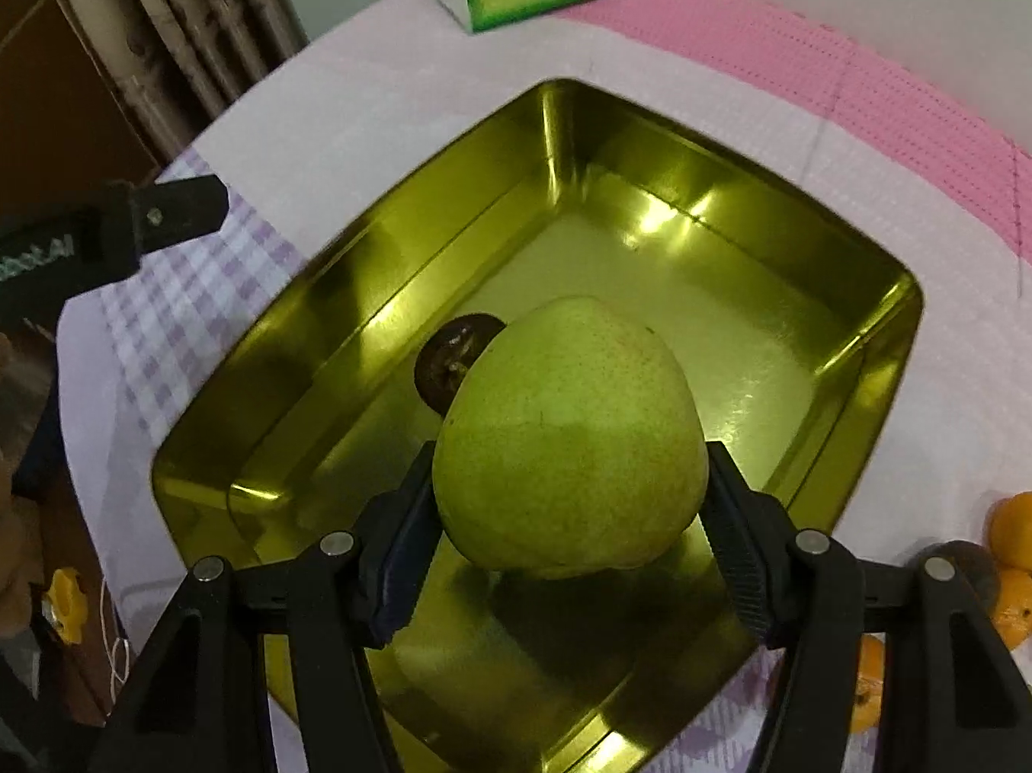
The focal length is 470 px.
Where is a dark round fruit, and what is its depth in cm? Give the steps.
Location: (443, 358)
Opposite edges: (422, 399), (479, 313)
Apparent size = sqrt((479 - 422)^2 + (399 - 313)^2) = 103 px
Actual size: about 3.6 cm
Distance = focal length * actual size / apparent size = 470 * 3.6 / 103 = 16.4 cm
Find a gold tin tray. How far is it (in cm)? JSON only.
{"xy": [866, 377], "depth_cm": 14.9}
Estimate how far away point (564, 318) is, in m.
0.092
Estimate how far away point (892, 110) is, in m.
0.243
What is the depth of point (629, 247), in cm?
19.8
